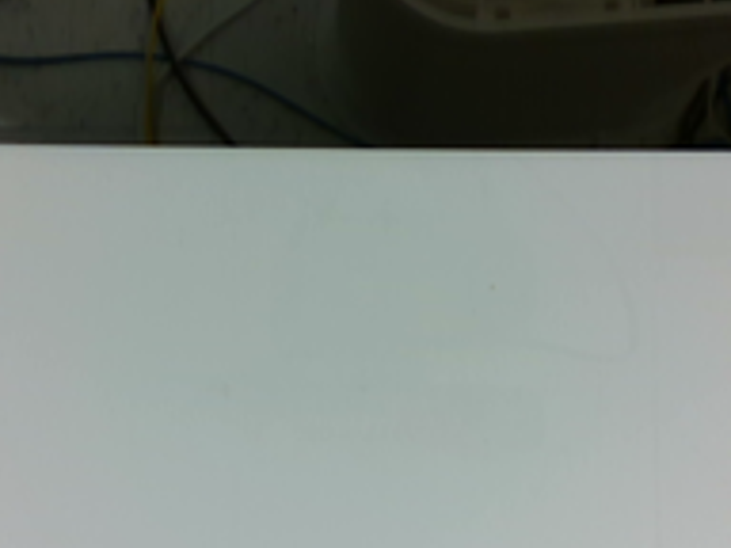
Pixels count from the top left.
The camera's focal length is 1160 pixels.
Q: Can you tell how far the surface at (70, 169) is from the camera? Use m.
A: Around 0.341 metres.
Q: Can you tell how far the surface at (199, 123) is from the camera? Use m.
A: Around 1.302 metres.
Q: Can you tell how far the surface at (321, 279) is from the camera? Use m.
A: Around 0.343 metres.
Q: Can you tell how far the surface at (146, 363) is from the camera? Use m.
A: Around 0.339 metres.
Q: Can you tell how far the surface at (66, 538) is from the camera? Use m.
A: Around 0.335 metres.
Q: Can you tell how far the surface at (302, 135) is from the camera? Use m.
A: Around 1.305 metres.
